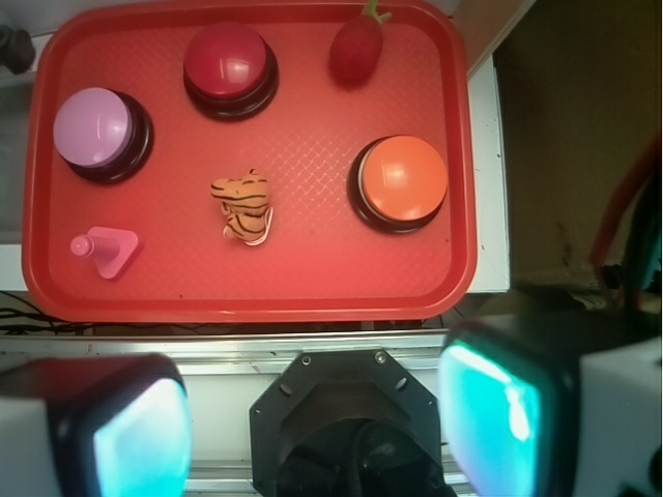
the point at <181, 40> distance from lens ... 30.7 cm.
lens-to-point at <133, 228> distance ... 29.5 cm.
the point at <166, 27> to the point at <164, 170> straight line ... 14.2 cm.
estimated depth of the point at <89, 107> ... 26.8 cm.
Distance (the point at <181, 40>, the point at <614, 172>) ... 38.3 cm.
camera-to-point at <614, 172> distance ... 23.7 cm.
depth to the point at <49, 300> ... 27.9 cm.
